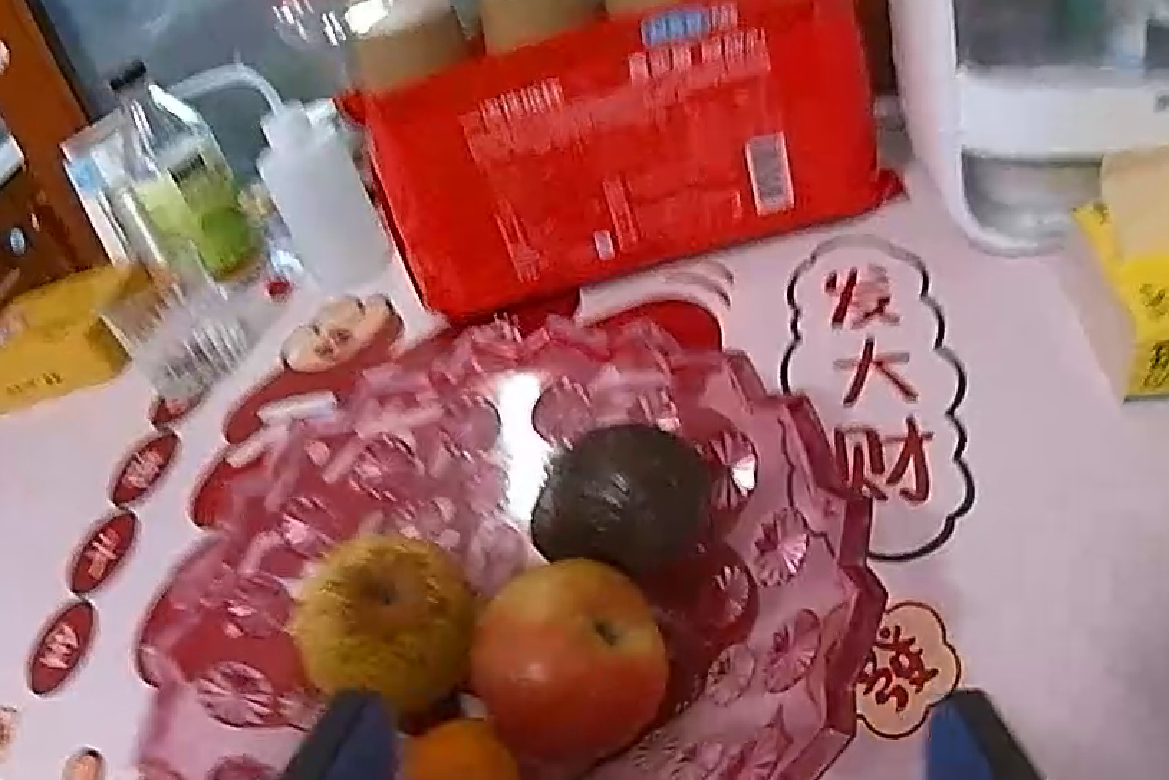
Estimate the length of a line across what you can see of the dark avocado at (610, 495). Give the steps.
True span ≈ 6.1 cm
Opposite edges: (544, 481), (705, 515)
Span in the image = sqrt((705 - 544)^2 + (515 - 481)^2) = 165 px
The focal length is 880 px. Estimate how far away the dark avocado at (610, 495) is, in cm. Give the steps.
Distance = focal length * true span / span in the image = 880 * 6.1 / 165 = 32.5 cm
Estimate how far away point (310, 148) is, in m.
0.51
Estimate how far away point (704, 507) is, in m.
0.31
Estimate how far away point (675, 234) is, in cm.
48.1
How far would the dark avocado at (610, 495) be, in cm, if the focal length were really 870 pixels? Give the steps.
Distance = focal length * true span / span in the image = 870 * 6.1 / 165 = 32.2 cm
